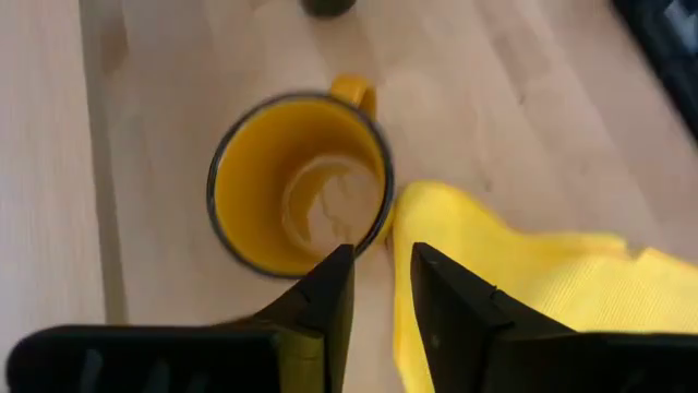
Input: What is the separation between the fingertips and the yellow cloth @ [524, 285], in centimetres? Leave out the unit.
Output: 15.4
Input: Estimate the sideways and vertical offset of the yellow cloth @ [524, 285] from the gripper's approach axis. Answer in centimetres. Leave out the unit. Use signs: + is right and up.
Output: [9.8, -7.1]
